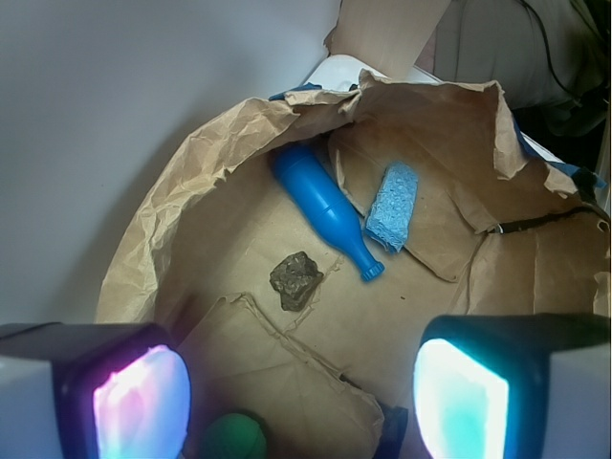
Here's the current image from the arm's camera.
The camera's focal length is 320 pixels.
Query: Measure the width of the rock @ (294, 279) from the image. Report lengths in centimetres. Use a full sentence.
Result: The width across the rock @ (294, 279) works out to 3 centimetres.
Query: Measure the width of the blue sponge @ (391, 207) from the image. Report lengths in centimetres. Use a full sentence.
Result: The width across the blue sponge @ (391, 207) works out to 3 centimetres.
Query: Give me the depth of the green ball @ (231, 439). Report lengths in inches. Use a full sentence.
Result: The z-distance from the camera to the green ball @ (231, 439) is 7 inches.
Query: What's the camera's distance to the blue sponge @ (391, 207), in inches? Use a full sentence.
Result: The blue sponge @ (391, 207) lies at roughly 9 inches from the camera.
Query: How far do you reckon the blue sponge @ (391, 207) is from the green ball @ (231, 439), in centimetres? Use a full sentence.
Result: As the crow flies, the blue sponge @ (391, 207) to the green ball @ (231, 439) is 18 centimetres.
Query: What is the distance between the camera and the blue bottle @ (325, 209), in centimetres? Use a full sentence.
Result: Measured from the camera, the blue bottle @ (325, 209) is 22 centimetres away.
